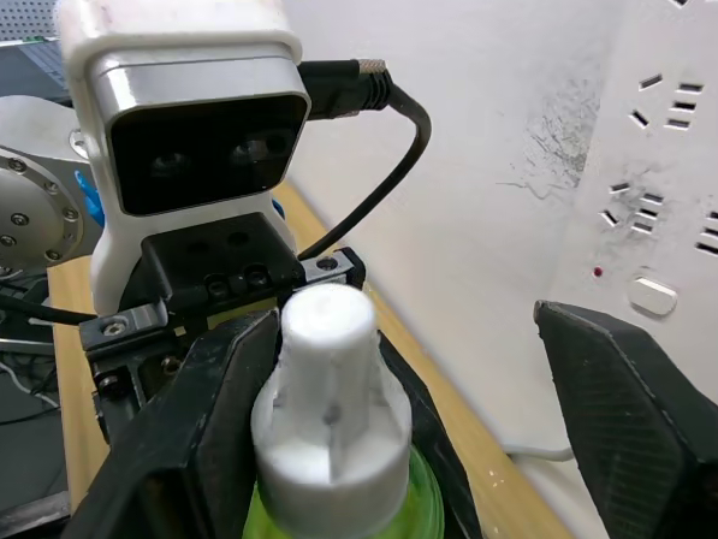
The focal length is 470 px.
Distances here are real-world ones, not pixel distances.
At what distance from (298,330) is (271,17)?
0.07m

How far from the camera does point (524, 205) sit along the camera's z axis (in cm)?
29.1

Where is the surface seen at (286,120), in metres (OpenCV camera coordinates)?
(-0.016, -0.033, 0.106)

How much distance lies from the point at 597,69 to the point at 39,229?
262 millimetres

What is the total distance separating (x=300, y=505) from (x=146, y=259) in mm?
85

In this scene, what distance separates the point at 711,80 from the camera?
0.15 metres

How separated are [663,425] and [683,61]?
0.15 metres

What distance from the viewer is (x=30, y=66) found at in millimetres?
874

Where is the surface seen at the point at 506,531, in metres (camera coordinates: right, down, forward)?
(0.104, 0.184, 0.326)

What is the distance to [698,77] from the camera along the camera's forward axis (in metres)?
0.16

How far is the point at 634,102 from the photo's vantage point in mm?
175

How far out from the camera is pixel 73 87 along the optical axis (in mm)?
91

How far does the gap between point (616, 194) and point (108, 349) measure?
0.19 metres

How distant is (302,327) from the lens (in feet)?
0.22

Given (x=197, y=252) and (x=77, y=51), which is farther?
(x=197, y=252)

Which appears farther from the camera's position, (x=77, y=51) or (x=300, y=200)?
(x=300, y=200)

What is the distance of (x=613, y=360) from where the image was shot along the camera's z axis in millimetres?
73

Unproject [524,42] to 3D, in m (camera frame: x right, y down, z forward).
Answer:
(0.093, -0.127, 0.261)

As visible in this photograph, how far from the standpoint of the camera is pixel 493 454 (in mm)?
371

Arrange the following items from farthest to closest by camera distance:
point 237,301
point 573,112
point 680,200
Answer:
point 573,112, point 680,200, point 237,301

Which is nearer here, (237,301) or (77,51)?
(77,51)

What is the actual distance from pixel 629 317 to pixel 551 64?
0.14 m

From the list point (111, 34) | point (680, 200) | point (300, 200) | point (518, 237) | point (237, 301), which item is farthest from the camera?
point (300, 200)
